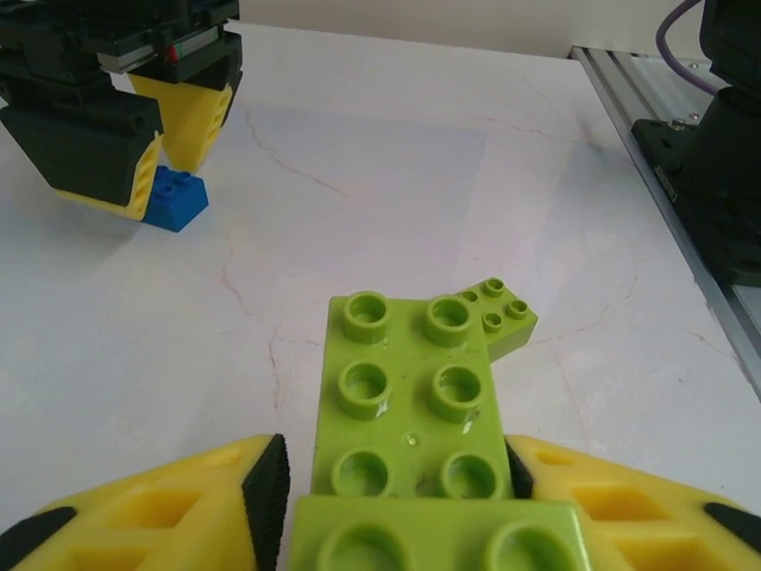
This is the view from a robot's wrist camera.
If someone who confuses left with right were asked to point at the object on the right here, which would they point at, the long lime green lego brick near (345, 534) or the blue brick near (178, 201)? the blue brick
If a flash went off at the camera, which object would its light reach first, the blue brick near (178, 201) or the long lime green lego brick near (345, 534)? the long lime green lego brick
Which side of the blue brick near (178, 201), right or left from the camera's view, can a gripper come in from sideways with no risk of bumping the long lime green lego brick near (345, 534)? left
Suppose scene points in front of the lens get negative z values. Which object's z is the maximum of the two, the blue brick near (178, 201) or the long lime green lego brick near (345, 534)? the long lime green lego brick
